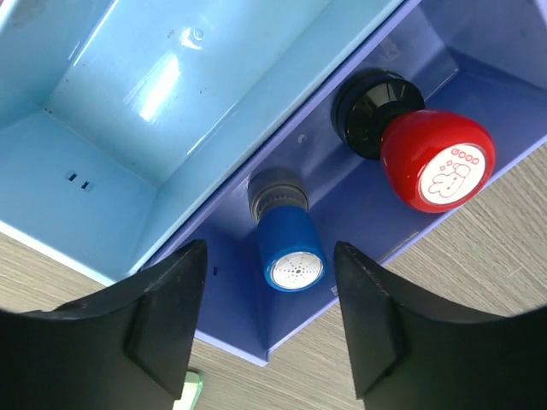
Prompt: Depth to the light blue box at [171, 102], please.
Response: 16.5 cm

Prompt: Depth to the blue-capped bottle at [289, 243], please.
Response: 13.8 cm

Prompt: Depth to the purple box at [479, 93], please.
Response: 14.7 cm

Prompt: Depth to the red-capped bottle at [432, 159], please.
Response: 10.7 cm

